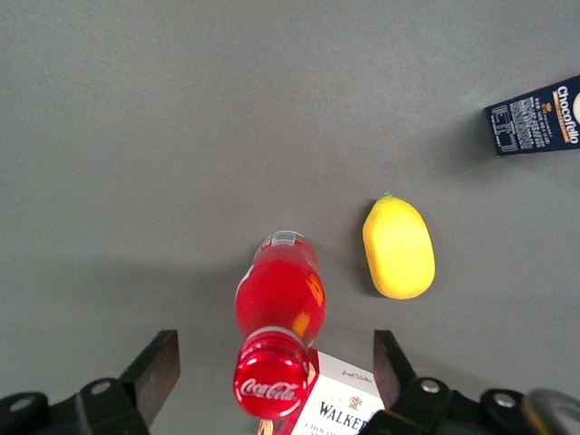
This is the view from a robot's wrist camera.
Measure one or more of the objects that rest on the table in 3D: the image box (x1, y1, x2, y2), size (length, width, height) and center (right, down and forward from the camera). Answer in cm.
1. red Coca-Cola bottle: [234, 231, 325, 420]; [4.6, 3.9, 18.5]; [-0.5, 4.0, 21.3] cm
2. yellow mango: [362, 194, 435, 299]; [7.8, 4.7, 4.7]; [8.2, 2.2, 28.1] cm

